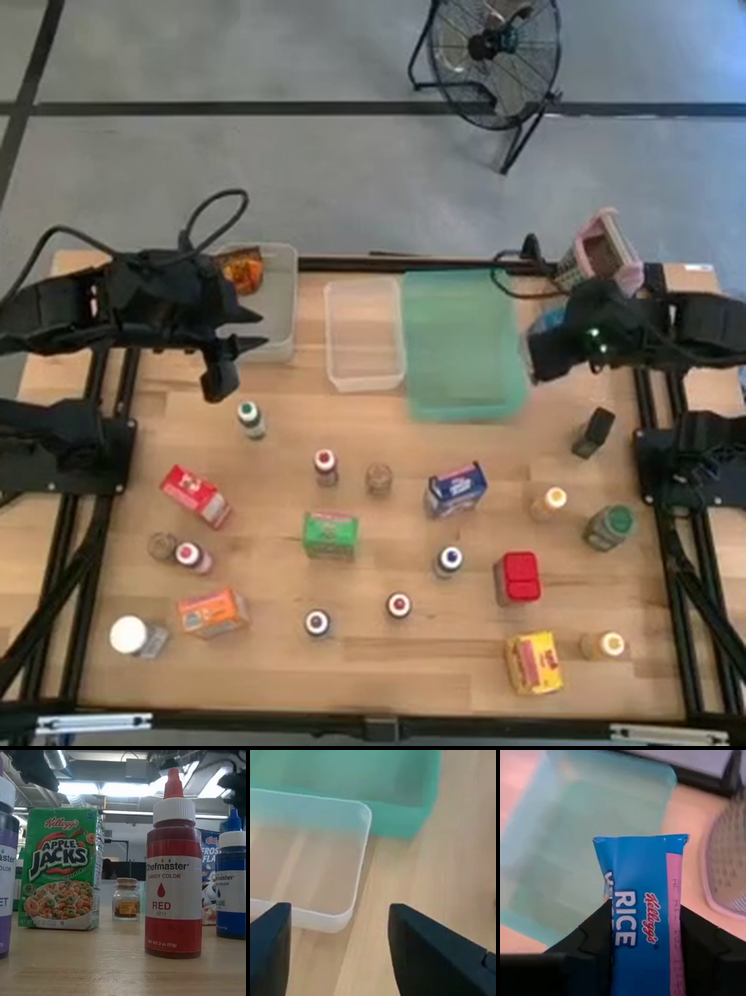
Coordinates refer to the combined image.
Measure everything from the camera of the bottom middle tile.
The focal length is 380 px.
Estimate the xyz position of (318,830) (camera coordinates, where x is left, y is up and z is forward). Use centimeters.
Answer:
(6.4, 5.0, 43.3)

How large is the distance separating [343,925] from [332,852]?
0.317 ft

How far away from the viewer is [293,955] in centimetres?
36.8

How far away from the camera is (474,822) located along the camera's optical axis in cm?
45.6

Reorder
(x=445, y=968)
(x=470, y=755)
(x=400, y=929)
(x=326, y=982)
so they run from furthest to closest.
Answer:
(x=470, y=755) → (x=326, y=982) → (x=400, y=929) → (x=445, y=968)

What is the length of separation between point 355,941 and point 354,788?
19.7 centimetres

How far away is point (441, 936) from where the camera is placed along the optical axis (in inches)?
3.40

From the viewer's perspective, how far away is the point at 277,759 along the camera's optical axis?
0.49 meters

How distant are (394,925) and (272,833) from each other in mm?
357

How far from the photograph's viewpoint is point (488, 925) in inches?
15.65

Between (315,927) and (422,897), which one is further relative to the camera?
(422,897)

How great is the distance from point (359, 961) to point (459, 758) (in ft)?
0.97

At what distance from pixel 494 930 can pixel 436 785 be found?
0.15m

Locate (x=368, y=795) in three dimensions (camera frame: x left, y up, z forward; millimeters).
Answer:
(7, 96, 468)

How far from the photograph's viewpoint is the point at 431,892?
0.41 metres

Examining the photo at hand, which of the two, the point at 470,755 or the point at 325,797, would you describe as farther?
the point at 470,755

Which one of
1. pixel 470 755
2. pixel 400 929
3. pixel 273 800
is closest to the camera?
pixel 400 929

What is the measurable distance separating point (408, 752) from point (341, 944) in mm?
275

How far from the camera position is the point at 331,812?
0.40 metres

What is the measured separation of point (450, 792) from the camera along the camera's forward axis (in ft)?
1.56

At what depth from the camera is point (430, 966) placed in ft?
0.27

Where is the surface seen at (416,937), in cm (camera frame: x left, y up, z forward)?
(-0.9, -1.4, 8.7)

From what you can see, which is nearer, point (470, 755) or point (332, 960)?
point (332, 960)
